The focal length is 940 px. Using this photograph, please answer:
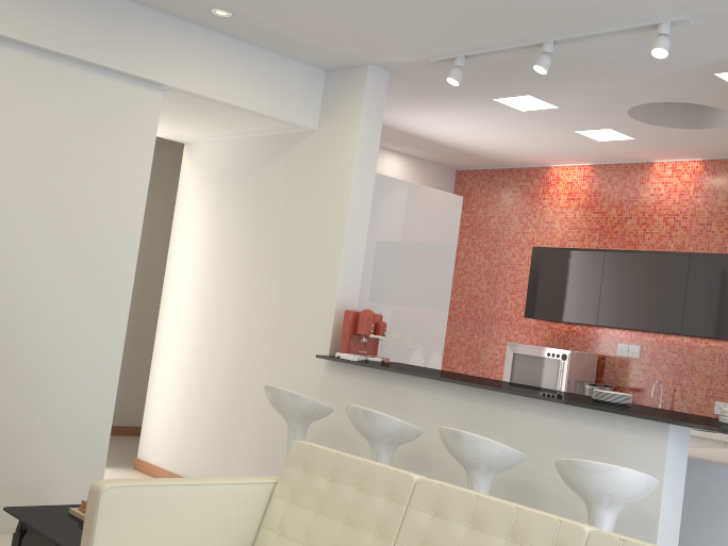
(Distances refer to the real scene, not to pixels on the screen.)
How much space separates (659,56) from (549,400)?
6.04ft

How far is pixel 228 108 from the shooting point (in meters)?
6.36

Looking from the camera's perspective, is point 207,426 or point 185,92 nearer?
point 185,92

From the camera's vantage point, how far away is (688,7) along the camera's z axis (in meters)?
4.52

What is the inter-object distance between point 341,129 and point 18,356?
2.53 meters

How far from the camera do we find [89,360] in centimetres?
578

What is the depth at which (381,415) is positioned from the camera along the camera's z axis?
500cm

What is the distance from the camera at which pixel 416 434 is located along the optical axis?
5120 millimetres

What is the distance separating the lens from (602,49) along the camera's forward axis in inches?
210

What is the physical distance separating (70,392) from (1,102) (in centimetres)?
172

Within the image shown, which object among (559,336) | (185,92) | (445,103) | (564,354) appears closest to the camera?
(185,92)

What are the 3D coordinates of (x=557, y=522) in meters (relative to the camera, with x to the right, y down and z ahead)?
(0.62, 0.80, 3.01)

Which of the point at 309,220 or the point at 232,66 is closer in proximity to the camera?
the point at 232,66

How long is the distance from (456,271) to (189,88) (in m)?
4.46

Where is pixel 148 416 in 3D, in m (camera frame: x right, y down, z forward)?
(-1.78, 1.19, 7.92)

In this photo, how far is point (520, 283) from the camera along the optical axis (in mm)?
9114

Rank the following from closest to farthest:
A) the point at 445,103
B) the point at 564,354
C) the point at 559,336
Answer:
the point at 445,103
the point at 564,354
the point at 559,336

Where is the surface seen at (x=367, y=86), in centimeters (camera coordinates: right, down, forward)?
(3, -126, 635)

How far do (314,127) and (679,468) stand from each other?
11.6 feet

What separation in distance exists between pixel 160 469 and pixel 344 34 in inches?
152

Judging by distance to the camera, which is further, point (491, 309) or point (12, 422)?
point (491, 309)

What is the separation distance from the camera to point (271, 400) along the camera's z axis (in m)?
5.73

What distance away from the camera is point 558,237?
8835 millimetres
